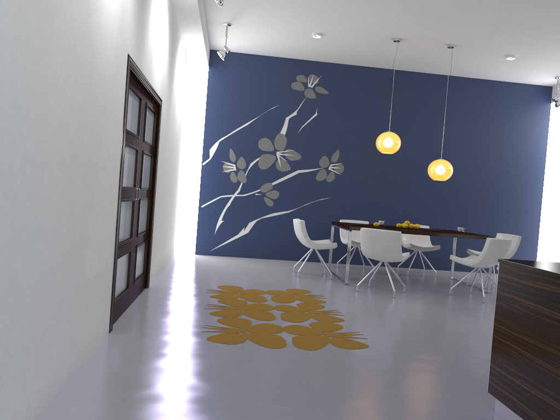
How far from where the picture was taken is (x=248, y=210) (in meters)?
8.39

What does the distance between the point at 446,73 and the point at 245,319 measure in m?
6.36

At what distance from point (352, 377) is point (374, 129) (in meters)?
6.15

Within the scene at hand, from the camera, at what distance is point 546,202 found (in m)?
9.27

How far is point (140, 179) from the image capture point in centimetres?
450

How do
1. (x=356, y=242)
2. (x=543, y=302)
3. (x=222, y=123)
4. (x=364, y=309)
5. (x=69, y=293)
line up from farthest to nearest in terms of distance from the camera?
(x=222, y=123)
(x=356, y=242)
(x=364, y=309)
(x=69, y=293)
(x=543, y=302)

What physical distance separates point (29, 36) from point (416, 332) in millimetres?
3708

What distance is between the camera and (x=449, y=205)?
28.7 ft

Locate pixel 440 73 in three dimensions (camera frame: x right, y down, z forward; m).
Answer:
(2.83, -2.42, 8.56)

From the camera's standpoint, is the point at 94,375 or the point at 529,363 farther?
the point at 94,375

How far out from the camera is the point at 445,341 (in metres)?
4.08

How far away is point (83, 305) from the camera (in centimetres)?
289

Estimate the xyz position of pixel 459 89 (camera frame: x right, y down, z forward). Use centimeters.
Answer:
(322, -215, 871)

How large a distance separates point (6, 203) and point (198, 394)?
145 centimetres

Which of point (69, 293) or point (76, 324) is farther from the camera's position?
point (76, 324)

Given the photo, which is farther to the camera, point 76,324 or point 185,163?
point 185,163

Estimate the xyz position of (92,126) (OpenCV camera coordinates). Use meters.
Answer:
(-1.08, -0.48, 2.79)

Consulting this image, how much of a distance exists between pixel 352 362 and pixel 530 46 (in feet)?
18.9

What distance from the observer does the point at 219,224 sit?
8346 mm

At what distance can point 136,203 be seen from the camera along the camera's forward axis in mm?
4428

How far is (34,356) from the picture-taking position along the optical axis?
2.17 metres

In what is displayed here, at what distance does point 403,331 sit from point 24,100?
352 cm

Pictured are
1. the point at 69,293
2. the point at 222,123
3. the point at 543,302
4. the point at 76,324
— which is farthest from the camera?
the point at 222,123
